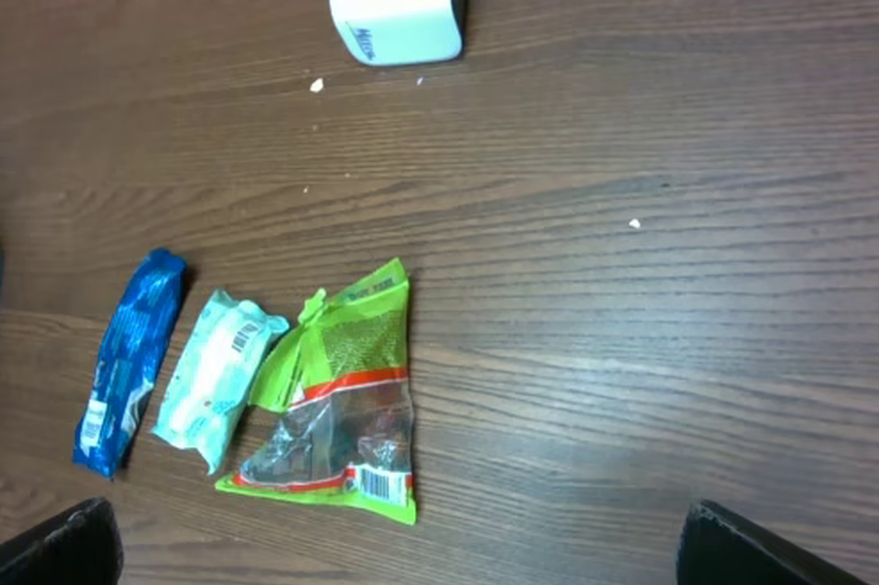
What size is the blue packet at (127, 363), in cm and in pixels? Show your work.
Physical size ≈ 19.0 cm
Endpoints: (91, 468), (167, 250)
Apparent size = sqrt((167 - 91)^2 + (468 - 250)^2) = 231 px
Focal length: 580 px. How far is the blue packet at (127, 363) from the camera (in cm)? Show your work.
Distance = focal length * physical size / apparent size = 580 * 19.0 / 231 = 47.7 cm
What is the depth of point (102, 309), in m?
0.532
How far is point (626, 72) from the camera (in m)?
0.384
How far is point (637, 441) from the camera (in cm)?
35.0
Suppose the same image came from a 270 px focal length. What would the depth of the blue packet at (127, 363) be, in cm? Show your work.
Distance = focal length * physical size / apparent size = 270 * 19.0 / 231 = 22.2 cm
